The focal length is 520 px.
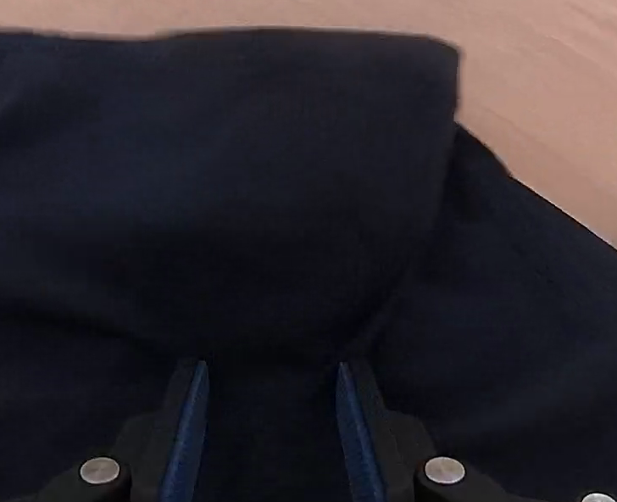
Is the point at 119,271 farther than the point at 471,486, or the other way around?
the point at 119,271

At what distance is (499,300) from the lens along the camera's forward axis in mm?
142

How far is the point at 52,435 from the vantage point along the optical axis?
128 mm

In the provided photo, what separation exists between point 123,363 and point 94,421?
0.061ft

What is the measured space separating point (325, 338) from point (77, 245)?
0.237 ft

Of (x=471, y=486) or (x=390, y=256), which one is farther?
(x=390, y=256)

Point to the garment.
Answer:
(151, 173)

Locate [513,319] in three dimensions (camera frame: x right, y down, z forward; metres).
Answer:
(0.058, 0.019, 0.139)

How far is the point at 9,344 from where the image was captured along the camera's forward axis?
135 mm

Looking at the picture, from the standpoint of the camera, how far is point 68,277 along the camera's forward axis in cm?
13.6

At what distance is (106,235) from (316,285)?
0.058 m

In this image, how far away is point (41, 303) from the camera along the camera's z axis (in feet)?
0.443

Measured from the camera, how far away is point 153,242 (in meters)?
0.133

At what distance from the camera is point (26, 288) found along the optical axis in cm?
13.5

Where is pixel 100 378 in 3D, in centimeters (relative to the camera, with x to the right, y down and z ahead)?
(-5.7, 3.6, 13.4)

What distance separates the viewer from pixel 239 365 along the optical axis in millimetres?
135

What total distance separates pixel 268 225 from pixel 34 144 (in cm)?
8.3
